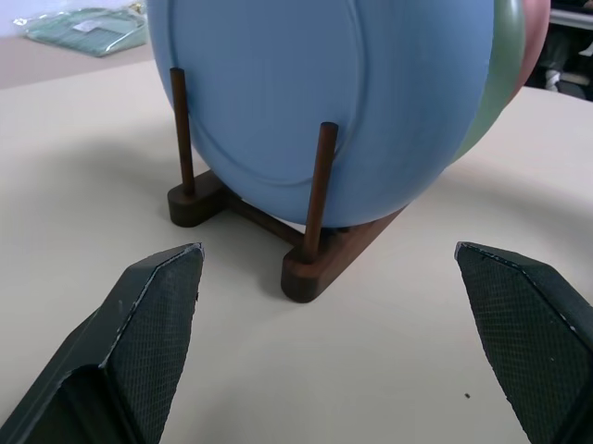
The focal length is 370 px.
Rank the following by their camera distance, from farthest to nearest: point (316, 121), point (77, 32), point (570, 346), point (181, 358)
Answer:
1. point (77, 32)
2. point (316, 121)
3. point (181, 358)
4. point (570, 346)

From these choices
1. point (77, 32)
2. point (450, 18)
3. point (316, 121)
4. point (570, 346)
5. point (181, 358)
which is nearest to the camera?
point (570, 346)

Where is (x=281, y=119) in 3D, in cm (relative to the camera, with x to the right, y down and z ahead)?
(-0.8, -5.0, 17.2)

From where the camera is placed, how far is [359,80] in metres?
0.136

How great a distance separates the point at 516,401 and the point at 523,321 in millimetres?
18

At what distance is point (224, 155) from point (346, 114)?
89 mm

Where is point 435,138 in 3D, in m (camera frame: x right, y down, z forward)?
(0.054, -0.034, 0.143)

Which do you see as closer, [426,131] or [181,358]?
[181,358]

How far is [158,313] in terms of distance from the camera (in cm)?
7.2

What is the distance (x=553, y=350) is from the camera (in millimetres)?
65

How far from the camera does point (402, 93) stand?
133mm

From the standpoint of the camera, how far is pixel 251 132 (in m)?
0.187

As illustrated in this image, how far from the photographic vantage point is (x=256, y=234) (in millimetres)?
238

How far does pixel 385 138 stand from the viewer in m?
0.145

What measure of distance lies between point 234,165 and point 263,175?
2.2 centimetres

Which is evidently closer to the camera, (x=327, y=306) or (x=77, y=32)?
(x=327, y=306)

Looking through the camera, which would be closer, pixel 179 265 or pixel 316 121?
pixel 179 265

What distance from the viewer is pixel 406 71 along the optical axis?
12.9cm

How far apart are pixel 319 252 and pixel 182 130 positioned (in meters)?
0.107

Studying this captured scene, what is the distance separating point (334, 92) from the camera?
148 millimetres

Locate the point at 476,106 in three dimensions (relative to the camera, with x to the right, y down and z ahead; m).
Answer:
(0.071, -0.047, 0.143)

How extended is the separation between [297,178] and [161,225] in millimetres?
107
